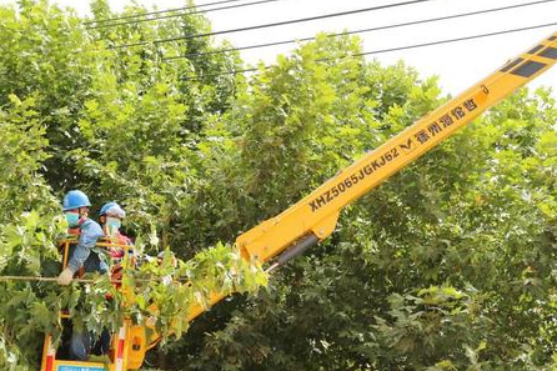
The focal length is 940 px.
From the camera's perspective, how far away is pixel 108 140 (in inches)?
561

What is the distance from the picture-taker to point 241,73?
16.8 m

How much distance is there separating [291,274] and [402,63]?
614 cm

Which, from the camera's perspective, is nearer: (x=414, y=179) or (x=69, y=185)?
(x=414, y=179)

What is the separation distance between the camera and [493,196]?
13.3 metres

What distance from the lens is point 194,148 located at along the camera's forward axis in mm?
14948

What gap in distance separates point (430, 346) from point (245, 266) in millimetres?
4050

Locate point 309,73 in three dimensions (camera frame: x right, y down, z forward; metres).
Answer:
(0.41, -1.51, 12.65)

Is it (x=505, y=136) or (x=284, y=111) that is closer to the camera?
(x=284, y=111)

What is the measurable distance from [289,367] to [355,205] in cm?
255

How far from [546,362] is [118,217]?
6.83m

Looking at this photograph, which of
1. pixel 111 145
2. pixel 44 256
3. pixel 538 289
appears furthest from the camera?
pixel 111 145

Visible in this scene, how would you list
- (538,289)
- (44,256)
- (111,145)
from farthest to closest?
1. (111,145)
2. (538,289)
3. (44,256)

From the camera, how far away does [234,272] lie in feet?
25.4

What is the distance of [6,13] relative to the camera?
51.3 feet

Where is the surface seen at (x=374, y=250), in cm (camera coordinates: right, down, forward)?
(133, 91, 1305)

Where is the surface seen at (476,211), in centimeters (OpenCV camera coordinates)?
(282, 37, 1333)

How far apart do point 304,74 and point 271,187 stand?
5.24 ft

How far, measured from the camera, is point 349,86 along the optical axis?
14.8m

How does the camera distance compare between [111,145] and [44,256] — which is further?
[111,145]

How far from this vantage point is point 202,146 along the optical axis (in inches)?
521

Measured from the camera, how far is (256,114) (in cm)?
1257

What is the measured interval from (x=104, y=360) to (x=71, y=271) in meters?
0.77
